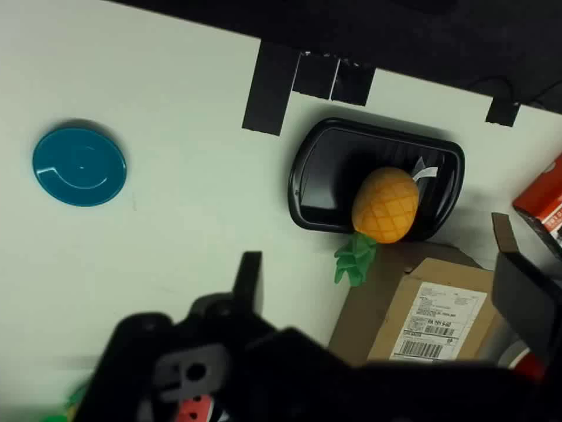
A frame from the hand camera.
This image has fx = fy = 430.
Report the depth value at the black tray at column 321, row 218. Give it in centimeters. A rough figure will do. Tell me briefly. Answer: 59 cm or so.
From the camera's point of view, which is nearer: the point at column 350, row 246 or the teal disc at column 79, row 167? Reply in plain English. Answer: The teal disc at column 79, row 167, by the look of it.
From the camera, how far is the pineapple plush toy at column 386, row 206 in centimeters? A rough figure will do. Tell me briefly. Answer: About 54 cm from the camera.
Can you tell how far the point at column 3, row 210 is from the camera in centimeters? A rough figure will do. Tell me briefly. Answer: Depth: 52 cm.
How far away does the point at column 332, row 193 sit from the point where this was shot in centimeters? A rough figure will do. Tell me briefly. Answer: Approximately 60 cm.
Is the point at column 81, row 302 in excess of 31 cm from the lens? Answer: Yes
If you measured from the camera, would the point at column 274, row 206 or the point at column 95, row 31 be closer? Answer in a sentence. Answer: The point at column 95, row 31 is closer to the camera.
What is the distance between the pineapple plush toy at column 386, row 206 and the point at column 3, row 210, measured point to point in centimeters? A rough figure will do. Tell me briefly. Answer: Close to 46 cm.
